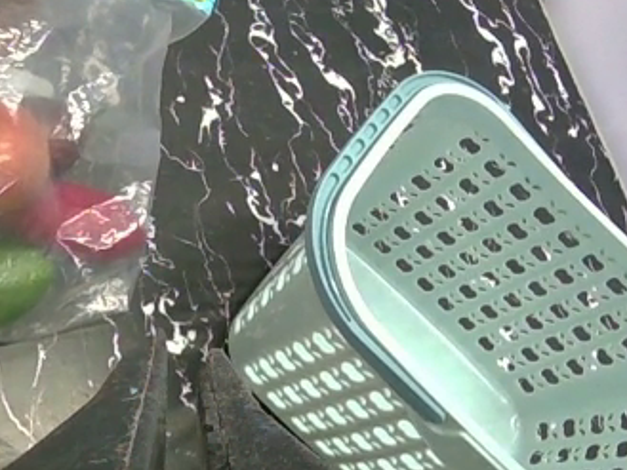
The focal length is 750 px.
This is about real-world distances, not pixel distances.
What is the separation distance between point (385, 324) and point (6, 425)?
0.280m

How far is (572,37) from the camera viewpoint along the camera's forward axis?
0.915 metres

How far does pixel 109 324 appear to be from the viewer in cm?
46.9

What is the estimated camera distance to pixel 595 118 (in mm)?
847

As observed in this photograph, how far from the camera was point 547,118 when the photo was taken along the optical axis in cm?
80.1

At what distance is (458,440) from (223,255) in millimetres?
228

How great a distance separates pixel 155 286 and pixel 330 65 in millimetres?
281

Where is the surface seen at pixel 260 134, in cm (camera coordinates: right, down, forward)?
(-4.4, -8.0, 59.8)

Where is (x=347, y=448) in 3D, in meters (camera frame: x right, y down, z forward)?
(0.020, 0.128, 0.452)

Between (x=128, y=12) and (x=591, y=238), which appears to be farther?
(x=591, y=238)

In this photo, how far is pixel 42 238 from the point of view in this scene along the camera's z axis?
406mm

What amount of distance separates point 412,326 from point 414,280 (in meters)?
0.037

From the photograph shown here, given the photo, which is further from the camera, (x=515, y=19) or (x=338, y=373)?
(x=515, y=19)

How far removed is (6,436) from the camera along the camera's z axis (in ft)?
1.331

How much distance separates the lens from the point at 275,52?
64.4 cm

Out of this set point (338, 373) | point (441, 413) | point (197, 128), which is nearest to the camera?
point (441, 413)

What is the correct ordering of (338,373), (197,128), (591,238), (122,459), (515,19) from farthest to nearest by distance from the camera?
1. (515,19)
2. (197,128)
3. (591,238)
4. (338,373)
5. (122,459)

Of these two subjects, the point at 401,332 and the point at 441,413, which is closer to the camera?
the point at 441,413

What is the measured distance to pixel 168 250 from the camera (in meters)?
0.513

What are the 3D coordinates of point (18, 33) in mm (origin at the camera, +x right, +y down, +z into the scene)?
(-156, -108, 381)

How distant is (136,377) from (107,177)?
0.330 meters

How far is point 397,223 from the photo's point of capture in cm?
54.4

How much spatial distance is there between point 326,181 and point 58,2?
0.590ft
